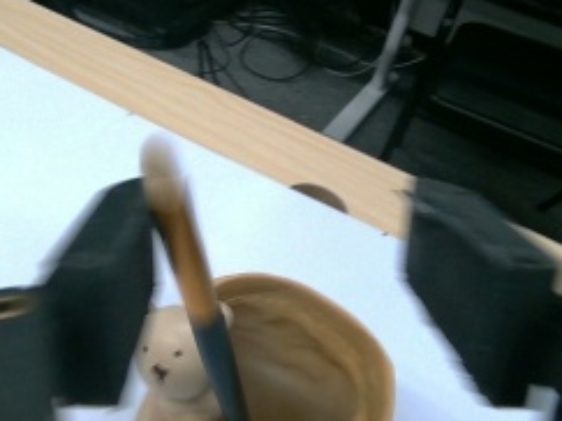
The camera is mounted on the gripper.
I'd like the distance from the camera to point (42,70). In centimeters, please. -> 37 cm
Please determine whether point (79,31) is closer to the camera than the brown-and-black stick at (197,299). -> no
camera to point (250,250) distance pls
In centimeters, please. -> 29 cm
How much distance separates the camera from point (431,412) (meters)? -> 0.25 m
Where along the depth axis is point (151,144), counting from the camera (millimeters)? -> 329 mm
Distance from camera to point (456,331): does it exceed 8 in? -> no
